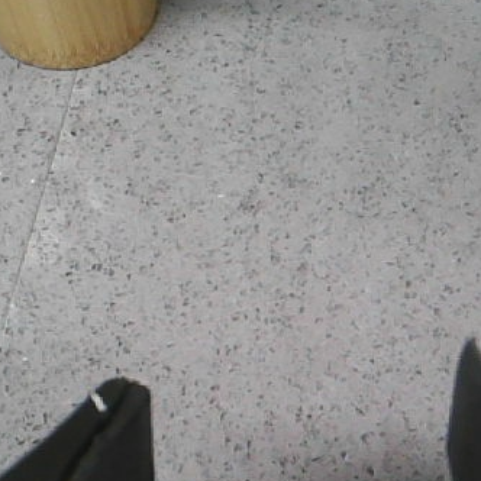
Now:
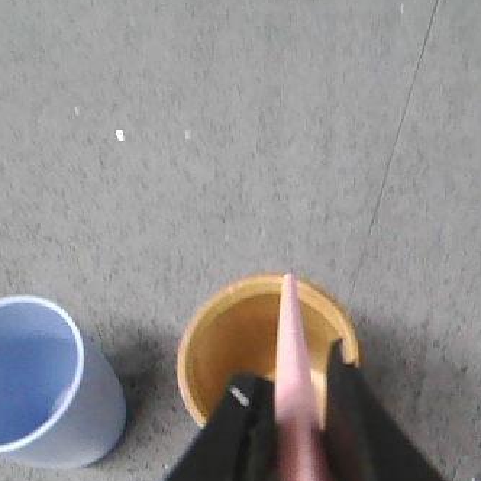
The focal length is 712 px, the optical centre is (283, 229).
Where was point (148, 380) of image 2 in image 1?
out of view
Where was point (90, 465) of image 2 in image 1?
out of view
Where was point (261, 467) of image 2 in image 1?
on the gripper
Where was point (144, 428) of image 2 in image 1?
out of view
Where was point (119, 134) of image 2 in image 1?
out of view
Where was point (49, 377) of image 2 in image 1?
out of view
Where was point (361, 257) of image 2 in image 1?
out of view
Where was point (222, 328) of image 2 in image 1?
out of view
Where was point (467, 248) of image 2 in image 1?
out of view
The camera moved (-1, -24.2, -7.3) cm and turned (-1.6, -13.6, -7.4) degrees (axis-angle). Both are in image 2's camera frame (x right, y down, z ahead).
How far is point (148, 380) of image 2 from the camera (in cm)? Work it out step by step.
In image 1: out of view, so can't triangulate
Estimated depth ≈ 45.4 cm
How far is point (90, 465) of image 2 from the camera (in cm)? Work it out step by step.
In image 1: out of view, so can't triangulate
Estimated depth ≈ 43.3 cm
